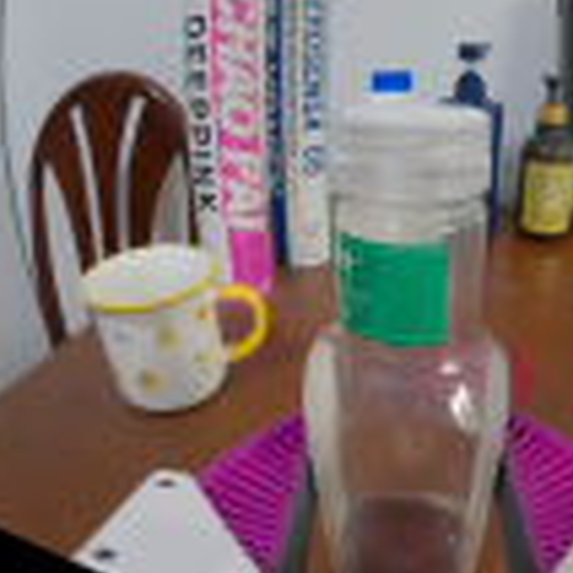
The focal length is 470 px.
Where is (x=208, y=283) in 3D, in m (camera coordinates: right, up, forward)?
(-0.051, 0.001, 0.300)

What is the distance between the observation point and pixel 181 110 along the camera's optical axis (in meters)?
0.686

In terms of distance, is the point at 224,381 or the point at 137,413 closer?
the point at 137,413

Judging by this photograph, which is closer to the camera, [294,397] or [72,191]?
[294,397]

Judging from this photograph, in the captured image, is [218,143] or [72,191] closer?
[218,143]

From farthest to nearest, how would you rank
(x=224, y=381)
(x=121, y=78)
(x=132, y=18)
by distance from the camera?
(x=132, y=18), (x=121, y=78), (x=224, y=381)

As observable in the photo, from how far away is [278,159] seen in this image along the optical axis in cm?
46.4

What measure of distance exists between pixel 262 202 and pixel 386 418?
0.341m

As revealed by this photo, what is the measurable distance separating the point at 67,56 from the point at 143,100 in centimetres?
33.9

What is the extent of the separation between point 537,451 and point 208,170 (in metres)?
0.346

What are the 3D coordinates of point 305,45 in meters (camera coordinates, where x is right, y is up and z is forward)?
(0.009, 0.224, 0.406)

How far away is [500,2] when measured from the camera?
532 millimetres

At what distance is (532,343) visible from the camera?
34.2cm

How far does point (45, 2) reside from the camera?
2.684 feet

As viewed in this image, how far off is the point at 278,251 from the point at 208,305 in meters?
0.221

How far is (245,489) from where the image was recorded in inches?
4.19

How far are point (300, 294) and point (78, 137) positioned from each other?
1.846 feet

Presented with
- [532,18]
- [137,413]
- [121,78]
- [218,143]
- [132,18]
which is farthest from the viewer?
[132,18]

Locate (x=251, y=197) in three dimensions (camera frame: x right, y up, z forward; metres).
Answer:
(-0.033, 0.077, 0.413)

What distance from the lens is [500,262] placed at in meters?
0.479

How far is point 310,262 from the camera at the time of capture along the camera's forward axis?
1.668ft

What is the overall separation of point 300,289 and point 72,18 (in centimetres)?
81.1

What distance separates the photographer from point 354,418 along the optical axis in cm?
10.8
